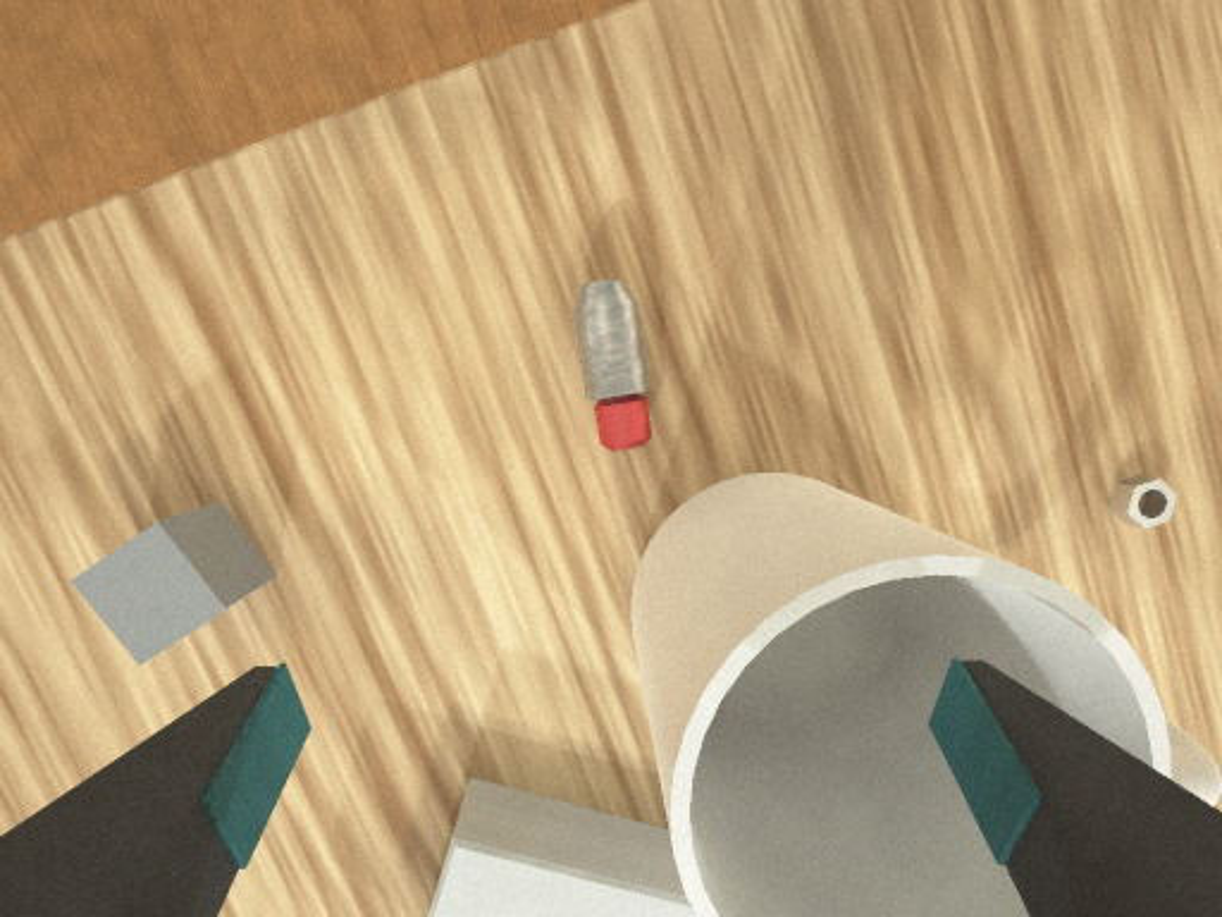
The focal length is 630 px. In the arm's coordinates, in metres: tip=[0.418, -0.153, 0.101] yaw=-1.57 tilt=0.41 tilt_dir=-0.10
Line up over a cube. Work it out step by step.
Cube: at (173, 579)
Going straight down, the gripper lands at: (603, 550)
Offset right in the image ≈ -0.103 m
Offset up in the image ≈ 0.002 m
Image right, in the arm's axes = (cos(yaw), sin(yaw)) = (cos(-1.57), sin(-1.57)) = (0.001, -1.000)
Image up, in the arm's axes = (-sin(yaw), cos(yaw)) = (1.000, 0.001)
Move = offset right × image right + offset up × image up = -0.103 × (0.001, -1.000) + 0.002 × (1.000, 0.001) = (0.002, 0.103) m
New position = tip + move = (0.418, -0.153) + (0.002, 0.103) = (0.420, -0.050) m
Distance to move = √(0.002² + 0.103²) = 0.103 m
Lined up to begin with (within 0.02 m)? 0.103 ≥ 0.02, so no
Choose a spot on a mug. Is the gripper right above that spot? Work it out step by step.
Mug: at (853, 700)
Going straight down, the gripper lands at: (603, 550)
Offset right in the image ≈ 0.072 m
Offset up in the image ≈ -0.045 m
Image right, in the arm's axes = (cos(yaw), sin(yaw)) = (cos(-1.57), sin(-1.57)) = (0.001, -1.000)
Image up, in the arm's axes = (-sin(yaw), cos(yaw)) = (1.000, 0.001)
Move = offset right × image right + offset up × image up = 0.072 × (0.001, -1.000) + (-0.045) × (1.000, 0.001) = (-0.045, -0.072) m
New position = tip + move = (0.418, -0.153) + (-0.045, -0.072) = (0.373, -0.225) m
Distance to move = √((-0.045)² + (-0.072)²) = 0.085 m
Lined up (within 0.02 m)? 0.085 ≥ 0.02, so no
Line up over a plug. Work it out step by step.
Plug: at (614, 361)
Going straight down, the gripper lands at: (603, 550)
Offset right in the image ≈ 0.003 m
Offset up in the image ≈ 0.053 m
Image right, in the arm's axes = (cos(yaw), sin(yaw)) = (cos(-1.57), sin(-1.57)) = (0.001, -1.000)
Image up, in the arm's axes = (-sin(yaw), cos(yaw)) = (1.000, 0.001)
Move = offset right × image right + offset up × image up = 0.003 × (0.001, -1.000) + 0.053 × (1.000, 0.001) = (0.053, -0.003) m
New position = tip + move = (0.418, -0.153) + (0.053, -0.003) = (0.471, -0.156) m
Distance to move = √(0.053² + (-0.003)²) = 0.053 m
Lined up to begin with (within 0.02 m)? 0.053 ≥ 0.02, so no
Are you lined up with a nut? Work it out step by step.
Nut: at (1153, 505)
Going straight down, the gripper lands at: (603, 550)
Offset right in the image ≈ 0.158 m
Offset up in the image ≈ 0.011 m
Image right, in the arm's axes = (cos(yaw), sin(yaw)) = (cos(-1.57), sin(-1.57)) = (0.001, -1.000)
Image up, in the arm's axes = (-sin(yaw), cos(yaw)) = (1.000, 0.001)
Move = offset right × image right + offset up × image up = 0.158 × (0.001, -1.000) + 0.011 × (1.000, 0.001) = (0.011, -0.158) m
New position = tip + move = (0.418, -0.153) + (0.011, -0.158) = (0.429, -0.311) m
Distance to move = √(0.011² + (-0.158)²) = 0.158 m
Lined up (within 0.02 m)? 0.158 ≥ 0.02, so no
